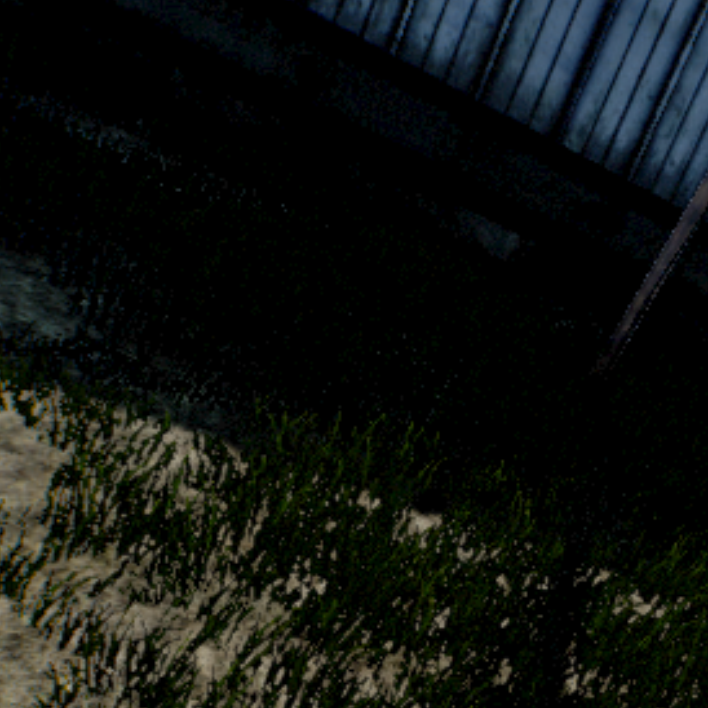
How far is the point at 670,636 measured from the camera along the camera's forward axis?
573 cm

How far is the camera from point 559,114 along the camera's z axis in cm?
1407

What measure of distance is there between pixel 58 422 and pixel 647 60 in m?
11.9

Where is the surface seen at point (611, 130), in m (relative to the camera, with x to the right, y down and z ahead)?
(4.38, -3.64, 14.14)

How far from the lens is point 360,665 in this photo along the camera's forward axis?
15.4 ft

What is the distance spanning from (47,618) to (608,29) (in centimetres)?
1286

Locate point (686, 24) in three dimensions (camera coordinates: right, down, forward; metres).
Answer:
(5.52, -5.28, 13.89)

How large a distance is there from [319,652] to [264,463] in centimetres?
143

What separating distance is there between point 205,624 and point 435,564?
1.85m

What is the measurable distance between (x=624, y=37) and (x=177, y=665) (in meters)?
13.0

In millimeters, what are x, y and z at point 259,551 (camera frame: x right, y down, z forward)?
(-548, 1230, 5060)

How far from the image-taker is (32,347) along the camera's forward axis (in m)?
6.57

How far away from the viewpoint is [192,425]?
642 cm

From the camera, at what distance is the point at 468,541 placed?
239 inches

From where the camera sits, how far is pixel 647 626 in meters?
5.53

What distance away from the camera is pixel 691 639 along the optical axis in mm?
5618

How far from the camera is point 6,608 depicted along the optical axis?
4280 mm
